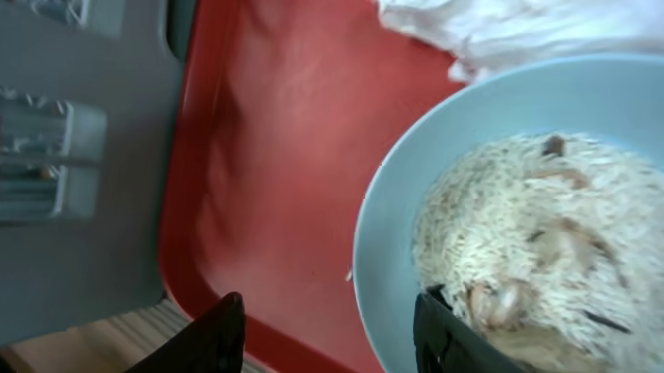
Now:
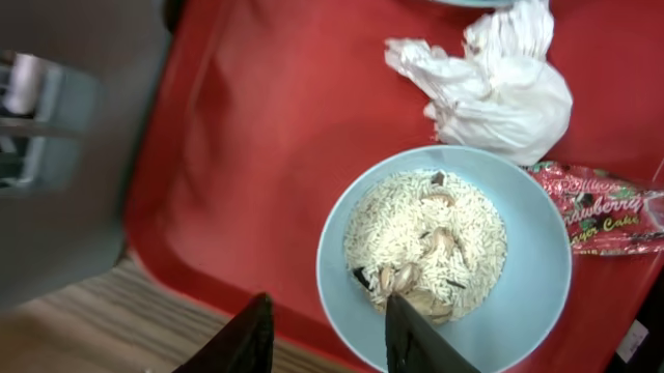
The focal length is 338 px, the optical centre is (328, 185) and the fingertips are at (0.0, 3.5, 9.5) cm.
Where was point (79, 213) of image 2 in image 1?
[112, 243]
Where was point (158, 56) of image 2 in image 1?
[173, 87]
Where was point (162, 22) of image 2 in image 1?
[171, 52]
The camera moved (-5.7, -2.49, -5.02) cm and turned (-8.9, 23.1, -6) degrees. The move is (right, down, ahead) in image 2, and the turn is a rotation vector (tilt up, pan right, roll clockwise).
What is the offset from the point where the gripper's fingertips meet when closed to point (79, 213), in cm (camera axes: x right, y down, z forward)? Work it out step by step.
Same point in image 1: (112, 243)
Lens distortion: small
Corrected for the turn = (112, 243) rotated by (8.9, -23.1, 6) degrees = (-167, 161)
Parallax in x = -167 - 79 = -246 px
Pixels from centre = -167 - 328 = -495 px
Depth = (focal length * move right - pixels from centre * move ahead) / parallax = (338 * (-5.7) - (-495) * (-5.02)) / (-246) = (-1926.6 - 2484.9) / (-246) = -4411.5 / (-246) = 17.9 cm
Right of the camera ≈ -13.4 cm
Down from the camera ≈ 1.5 cm
From the fingertips = (right, down, depth) - fingertips = (-13.4, 1.5, 17.9) - (0.0, 3.5, 9.5) = (-13.4, -2.0, 8.4) cm
If I closed now, would that point be between the fingertips? no
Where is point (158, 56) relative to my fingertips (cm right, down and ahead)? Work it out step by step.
Same point in image 1: (173, 87)
Lens distortion: small
Corrected for the turn = (173, 87) rotated by (8.9, -23.1, 6) degrees = (-47, -55)
Parallax in x = -47 - 158 = -205 px
Pixels from centre = -47 - 328 = -375 px
Depth = (focal length * move right - pixels from centre * move ahead) / parallax = (338 * (-5.7) - (-375) * (-5.02)) / (-205) = (-1926.6 - 1882.5) / (-205) = -3809.1 / (-205) = 18.6 cm
Right of the camera ≈ -9.5 cm
Down from the camera ≈ -7.2 cm
From the fingertips = (right, down, depth) - fingertips = (-9.5, -7.2, 18.6) - (0.0, 3.5, 9.5) = (-9.5, -10.7, 9.1) cm
If I closed now, would that point be between the fingertips? no
